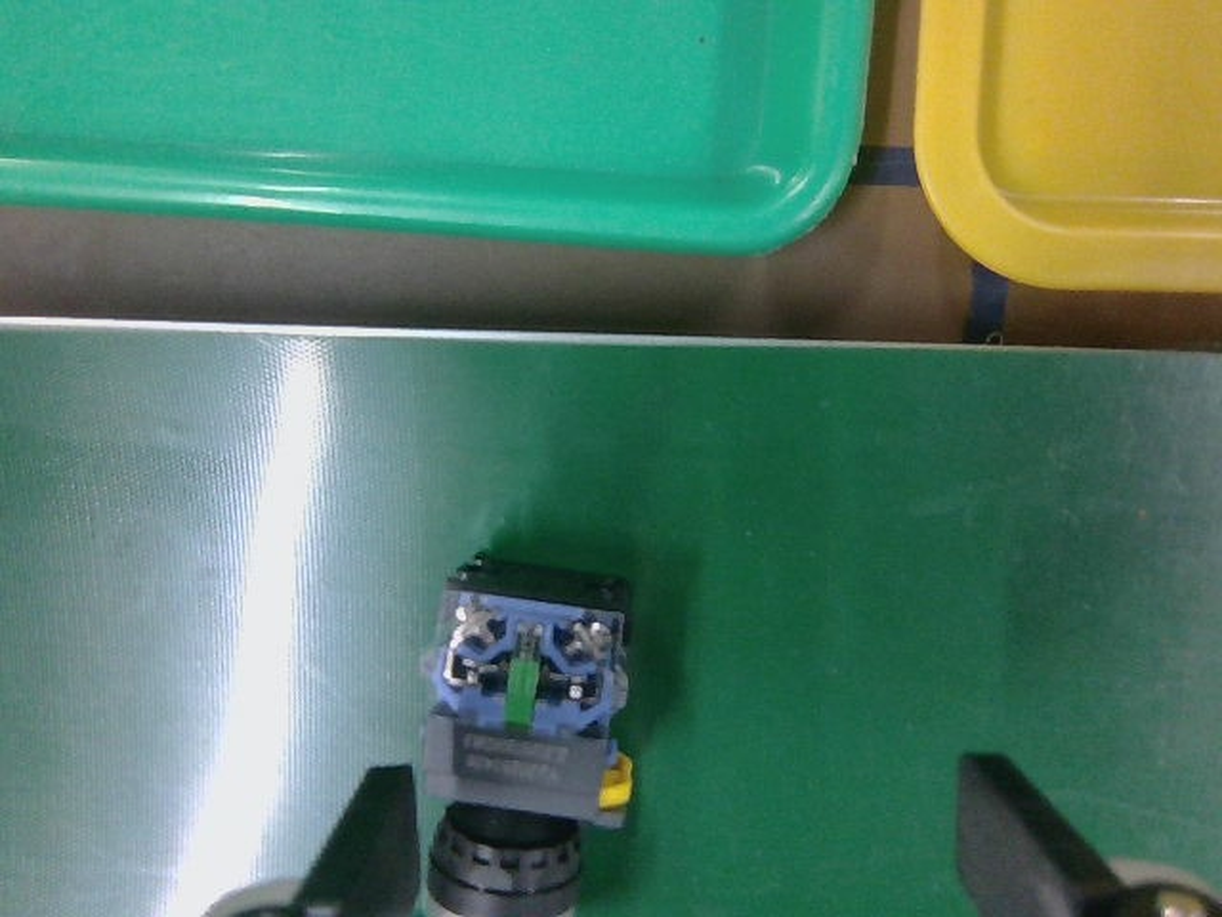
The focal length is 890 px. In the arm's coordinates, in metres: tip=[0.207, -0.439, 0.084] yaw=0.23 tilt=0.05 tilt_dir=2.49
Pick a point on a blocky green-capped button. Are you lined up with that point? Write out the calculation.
Blocky green-capped button: at (526, 707)
Where the gripper would land: (676, 734)
Gap right in the image ≈ -0.027 m
Gap up in the image ≈ 0.017 m
Image right, in the arm's axes = (cos(yaw), sin(yaw)) = (cos(0.23), sin(0.23)) = (0.974, 0.228)
Image up, in the arm's axes = (-sin(yaw), cos(yaw)) = (-0.228, 0.974)
Move = gap right × image right + gap up × image up = -0.027 × (0.974, 0.228) + 0.017 × (-0.228, 0.974) = (-0.030, 0.010) m
Goal = tip + move = (0.207, -0.439) + (-0.030, 0.010) = (0.177, -0.429) m
Length of the move = √((-0.030)² + 0.010²) = 0.032 m
Lined up (within 0.02 m)? 0.032 ≥ 0.02, so no
